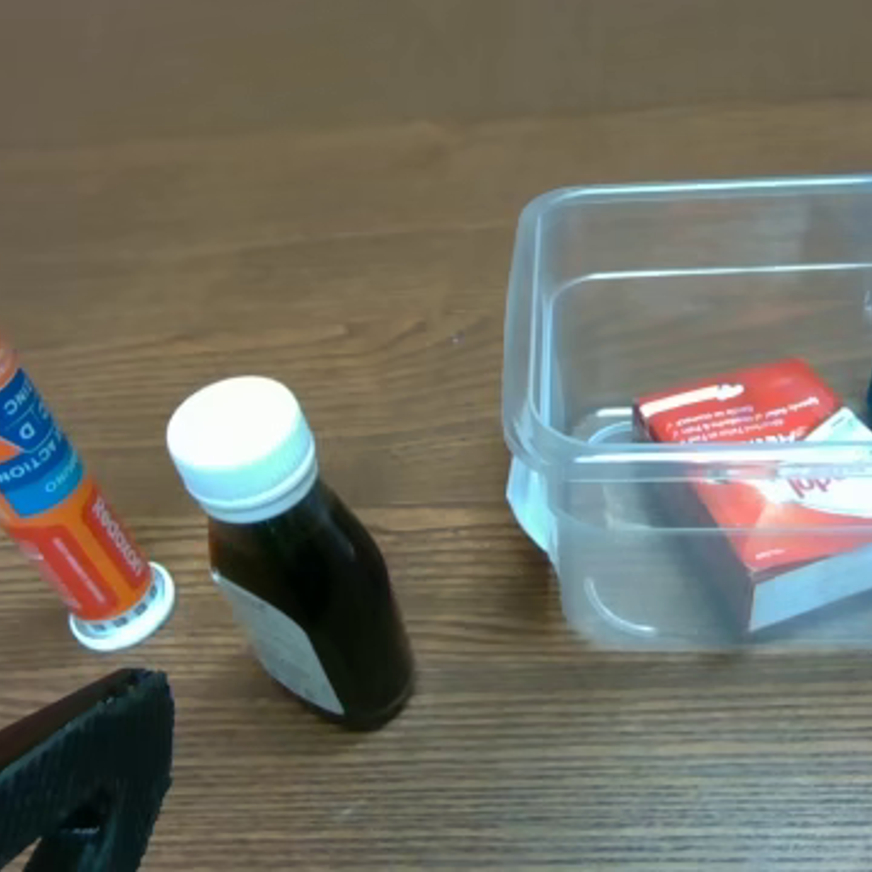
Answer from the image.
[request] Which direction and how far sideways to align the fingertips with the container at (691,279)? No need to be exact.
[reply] Right by 53 millimetres.
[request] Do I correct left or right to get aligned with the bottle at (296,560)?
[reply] Left.
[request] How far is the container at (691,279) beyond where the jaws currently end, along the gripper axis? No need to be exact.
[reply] Around 210 millimetres.
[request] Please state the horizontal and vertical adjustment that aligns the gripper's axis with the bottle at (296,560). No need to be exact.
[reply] Left by 59 millimetres, down by 38 millimetres.
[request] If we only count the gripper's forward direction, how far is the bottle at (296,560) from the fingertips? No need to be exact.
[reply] Around 86 millimetres.
